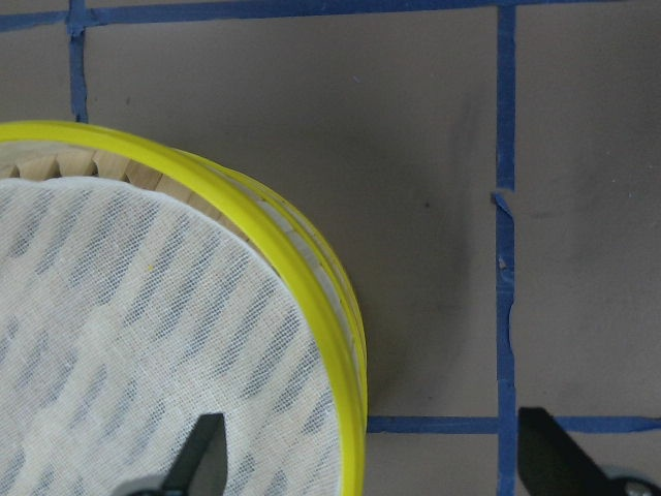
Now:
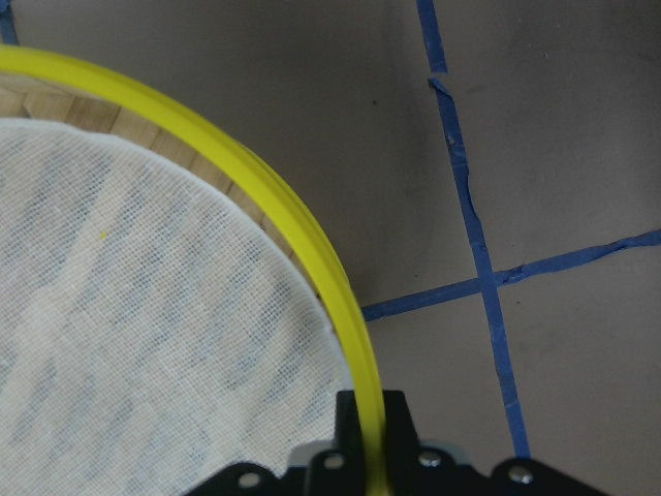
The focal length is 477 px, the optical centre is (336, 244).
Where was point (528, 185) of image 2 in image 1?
[577, 331]
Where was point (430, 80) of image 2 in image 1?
[493, 194]
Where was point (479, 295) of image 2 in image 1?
[495, 436]
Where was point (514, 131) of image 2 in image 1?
[575, 270]
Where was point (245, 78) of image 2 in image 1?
[297, 151]
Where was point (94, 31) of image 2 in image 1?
[160, 74]
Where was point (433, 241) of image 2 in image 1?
[456, 365]
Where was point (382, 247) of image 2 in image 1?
[400, 358]
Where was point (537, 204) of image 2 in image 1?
[583, 354]
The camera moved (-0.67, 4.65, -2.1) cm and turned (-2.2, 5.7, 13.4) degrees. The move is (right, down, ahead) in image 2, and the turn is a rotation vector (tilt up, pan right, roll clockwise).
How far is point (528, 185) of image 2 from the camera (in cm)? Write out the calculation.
Same point in image 1: (577, 331)
Lens distortion: small
Without the rotation = (577, 331) rotated by (2.2, -5.7, -13.4) degrees = (530, 259)
Parallax in y = 259 - 185 = 74 px
Pixels from centre = 259 - 244 = 15 px
Depth = (focal length * move down - pixels from centre * move ahead) / parallax = (477 * 4.65 - 15 * (-2.1)) / 74 = (2218.05 - (-31.5)) / 74 = 2249.55 / 74 = 30.4 cm
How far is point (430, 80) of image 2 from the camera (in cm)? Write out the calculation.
Same point in image 1: (493, 194)
Lens distortion: small
Without the rotation = (493, 194) rotated by (2.2, -5.7, -13.4) degrees = (426, 148)
Parallax in y = 148 - 80 = 68 px
Pixels from centre = 148 - 244 = -96 px
Depth = (focal length * move down - pixels from centre * move ahead) / parallax = (477 * 4.65 - (-96) * (-2.1)) / 68 = (2218.05 - 201.6) / 68 = 2016.45 / 68 = 29.7 cm
